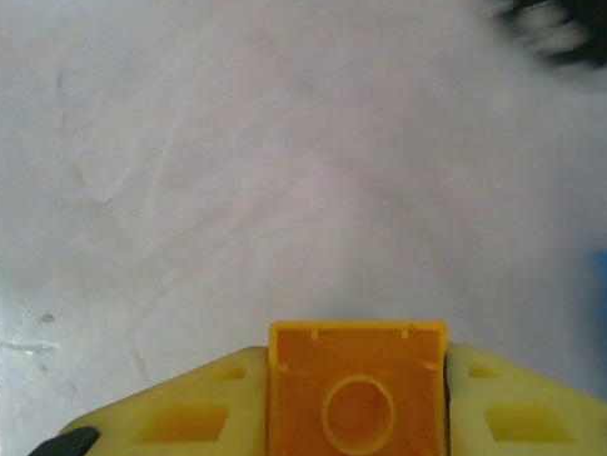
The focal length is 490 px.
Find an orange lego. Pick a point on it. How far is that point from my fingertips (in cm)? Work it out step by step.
Where the fingertips would meet: at (354, 375), depth ≈ 9.3 cm
Orange lego: at (357, 420), depth ≈ 7.5 cm
Ahead = object depth - fingertip depth = 7.5 - 9.3 = -1.8 cm
Right of the fingertips ≈ 0.0 cm
Down from the fingertips ≈ 0.0 cm
Distance = √(ahead² + right² + down²) = √((-1.8)² + 0.0² + 0.0²) = 1.8 cm
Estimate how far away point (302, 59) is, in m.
0.210
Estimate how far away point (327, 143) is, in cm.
20.2
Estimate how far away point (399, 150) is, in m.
0.207
